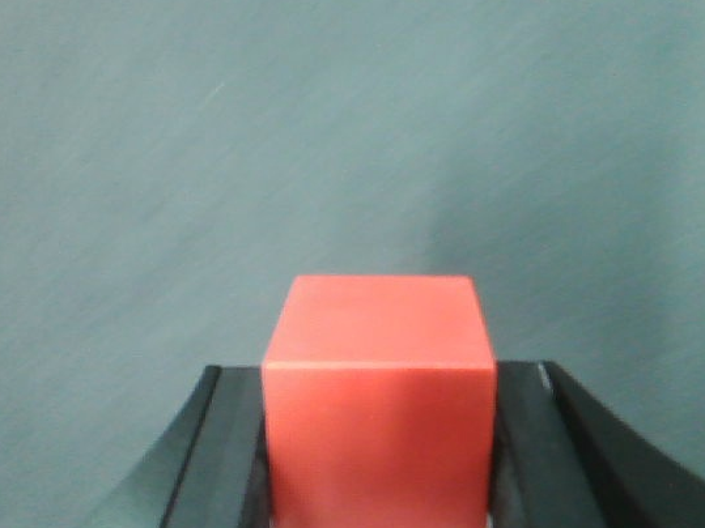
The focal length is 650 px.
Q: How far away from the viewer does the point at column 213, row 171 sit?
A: 28.8cm.
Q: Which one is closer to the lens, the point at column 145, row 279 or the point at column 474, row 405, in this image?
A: The point at column 474, row 405.
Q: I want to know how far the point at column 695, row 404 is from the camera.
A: 23.3cm.
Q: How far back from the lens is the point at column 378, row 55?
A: 28.9cm.
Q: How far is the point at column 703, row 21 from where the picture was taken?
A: 26.7cm.
